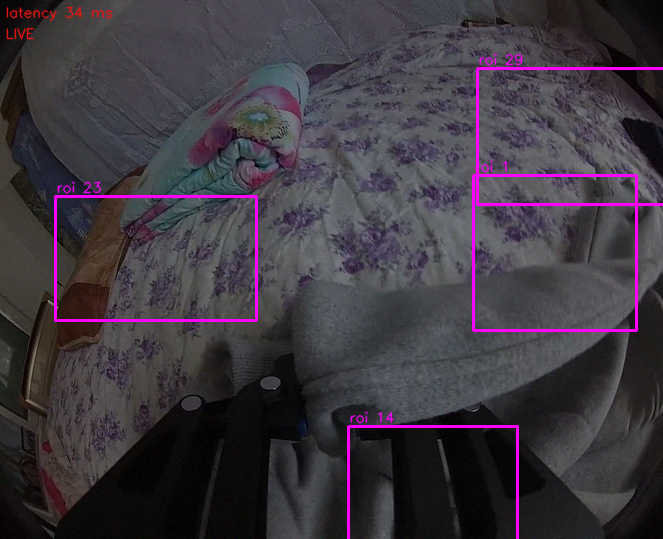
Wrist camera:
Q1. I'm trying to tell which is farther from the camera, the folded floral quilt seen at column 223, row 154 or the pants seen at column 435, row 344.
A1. folded floral quilt

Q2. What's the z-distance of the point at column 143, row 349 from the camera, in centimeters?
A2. 27.6

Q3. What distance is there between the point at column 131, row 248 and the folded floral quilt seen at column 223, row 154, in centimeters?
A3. 34.2

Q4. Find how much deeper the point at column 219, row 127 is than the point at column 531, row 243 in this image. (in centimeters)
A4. 13.8

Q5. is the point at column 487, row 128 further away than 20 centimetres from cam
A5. yes

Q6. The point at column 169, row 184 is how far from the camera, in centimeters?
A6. 36.5

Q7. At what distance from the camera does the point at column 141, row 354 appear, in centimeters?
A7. 27.0

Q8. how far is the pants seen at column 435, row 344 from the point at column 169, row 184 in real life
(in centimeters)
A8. 46.3

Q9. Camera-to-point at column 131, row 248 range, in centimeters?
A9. 45.6

